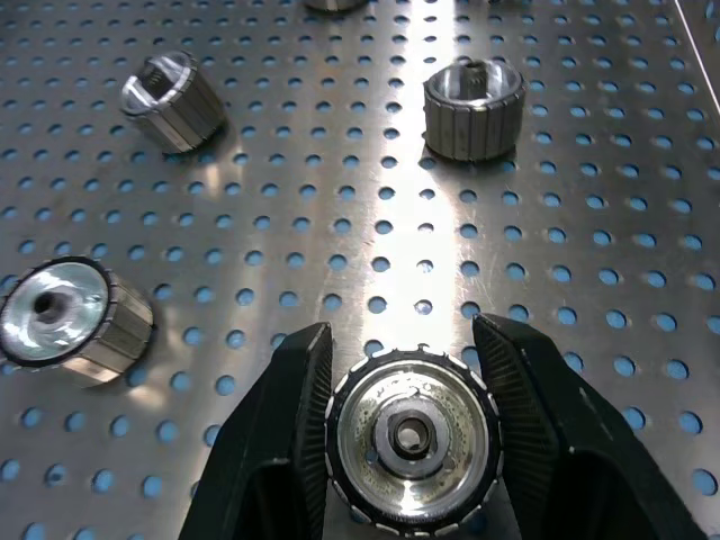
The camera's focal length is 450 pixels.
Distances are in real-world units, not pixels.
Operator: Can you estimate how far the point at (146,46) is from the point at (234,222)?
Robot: My estimate is 0.121 meters.
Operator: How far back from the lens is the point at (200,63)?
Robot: 0.211 meters, roughly.
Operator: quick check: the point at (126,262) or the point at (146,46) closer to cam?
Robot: The point at (126,262) is the nearer one.
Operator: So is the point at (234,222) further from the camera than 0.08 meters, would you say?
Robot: yes
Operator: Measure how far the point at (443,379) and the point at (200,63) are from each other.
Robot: Roughly 0.193 meters.
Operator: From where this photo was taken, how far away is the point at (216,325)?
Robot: Close to 0.149 meters.
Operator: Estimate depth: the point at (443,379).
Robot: 0.097 meters, roughly.
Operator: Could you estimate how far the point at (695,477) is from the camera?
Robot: Approximately 0.119 meters.
